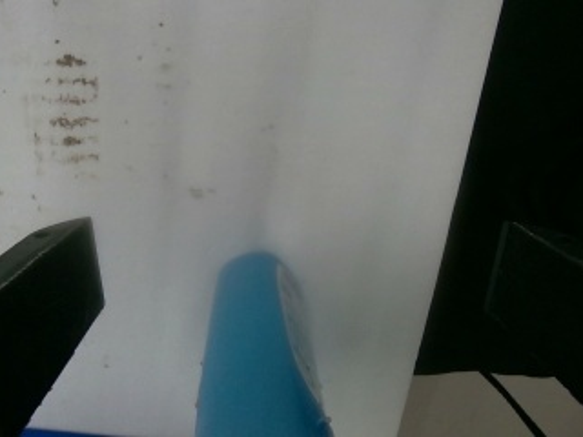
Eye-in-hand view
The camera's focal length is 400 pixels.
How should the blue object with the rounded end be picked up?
Hold it gently but firmly by both sides so it doesn't slip or roll.
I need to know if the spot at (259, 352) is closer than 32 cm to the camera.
Yes
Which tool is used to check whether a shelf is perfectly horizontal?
A spirit level
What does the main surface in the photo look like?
It is a flat, whitish surface with some brown marks on it.
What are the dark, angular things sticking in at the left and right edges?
They are the two fingers of a gripper.
